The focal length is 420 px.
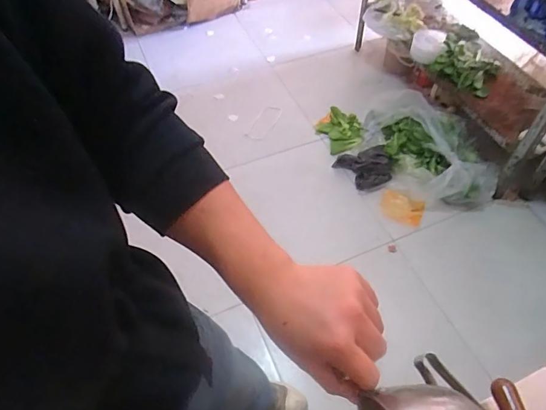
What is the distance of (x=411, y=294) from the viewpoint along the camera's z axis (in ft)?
4.745

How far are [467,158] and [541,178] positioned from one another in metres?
0.283

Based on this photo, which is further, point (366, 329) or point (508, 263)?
point (508, 263)

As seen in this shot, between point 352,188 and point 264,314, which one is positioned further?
point 352,188

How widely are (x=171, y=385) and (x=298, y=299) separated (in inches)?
6.02

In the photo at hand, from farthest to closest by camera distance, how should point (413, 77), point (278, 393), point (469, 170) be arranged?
point (413, 77), point (469, 170), point (278, 393)

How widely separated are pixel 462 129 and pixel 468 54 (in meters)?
0.328

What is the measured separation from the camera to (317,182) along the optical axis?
175.1 cm

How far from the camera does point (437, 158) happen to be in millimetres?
1686

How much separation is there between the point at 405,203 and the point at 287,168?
0.514m

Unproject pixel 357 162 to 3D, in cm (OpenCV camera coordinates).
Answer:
(35.5, -17.5, 172.8)

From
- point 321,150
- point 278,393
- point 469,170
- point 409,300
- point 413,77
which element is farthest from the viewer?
point 413,77

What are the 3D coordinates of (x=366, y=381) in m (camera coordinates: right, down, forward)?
(0.073, 0.138, 0.323)

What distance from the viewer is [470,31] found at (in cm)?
191.7

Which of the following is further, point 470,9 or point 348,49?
point 348,49

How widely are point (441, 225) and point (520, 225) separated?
299 millimetres

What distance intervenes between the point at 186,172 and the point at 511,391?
1.444 ft

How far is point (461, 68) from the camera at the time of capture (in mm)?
1674

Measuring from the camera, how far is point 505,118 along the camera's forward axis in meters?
1.552

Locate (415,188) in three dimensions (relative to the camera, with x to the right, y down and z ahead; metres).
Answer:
(0.567, -0.063, 1.623)

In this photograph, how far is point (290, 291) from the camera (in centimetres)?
34.2

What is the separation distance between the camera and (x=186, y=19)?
232.2 centimetres

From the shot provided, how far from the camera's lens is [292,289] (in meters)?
0.342
